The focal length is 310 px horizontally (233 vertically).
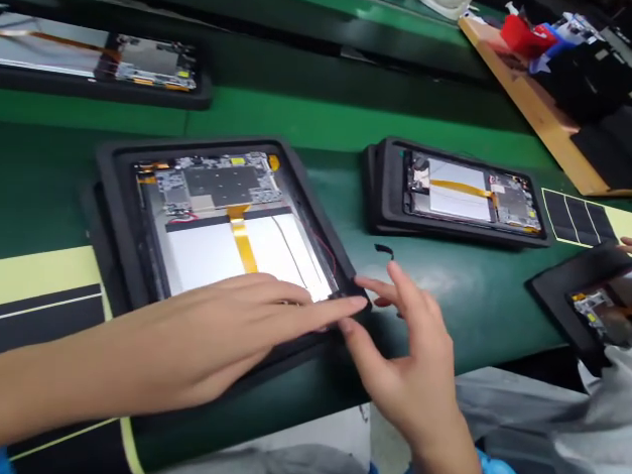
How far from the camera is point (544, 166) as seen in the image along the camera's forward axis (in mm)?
505

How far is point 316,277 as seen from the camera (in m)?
0.281

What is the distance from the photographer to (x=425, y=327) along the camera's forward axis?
0.216m

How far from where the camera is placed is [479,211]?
356 mm

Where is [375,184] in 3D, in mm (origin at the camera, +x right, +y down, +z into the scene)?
(71, -81, 351)

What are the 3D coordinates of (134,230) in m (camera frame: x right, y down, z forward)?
(-0.131, -0.009, 0.269)

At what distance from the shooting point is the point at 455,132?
0.485 meters

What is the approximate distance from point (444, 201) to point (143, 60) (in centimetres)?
40.7

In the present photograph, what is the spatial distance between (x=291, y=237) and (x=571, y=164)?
1.885 feet

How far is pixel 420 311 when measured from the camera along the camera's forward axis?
21.6 centimetres

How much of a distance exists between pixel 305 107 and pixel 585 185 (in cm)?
52.8

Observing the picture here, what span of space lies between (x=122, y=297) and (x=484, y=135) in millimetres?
586

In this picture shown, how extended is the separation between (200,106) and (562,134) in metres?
0.623

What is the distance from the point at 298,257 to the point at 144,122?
0.819 ft

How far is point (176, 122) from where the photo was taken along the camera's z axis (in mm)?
362

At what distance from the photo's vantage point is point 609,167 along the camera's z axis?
16.82 inches

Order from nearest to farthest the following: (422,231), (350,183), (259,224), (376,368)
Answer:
(376,368), (259,224), (422,231), (350,183)

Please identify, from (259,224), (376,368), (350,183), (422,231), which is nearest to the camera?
(376,368)

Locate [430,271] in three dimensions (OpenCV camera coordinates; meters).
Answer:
(0.134, 0.053, 0.353)

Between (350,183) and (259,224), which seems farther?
(350,183)

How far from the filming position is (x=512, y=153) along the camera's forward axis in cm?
49.7

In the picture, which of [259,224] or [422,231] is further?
[422,231]
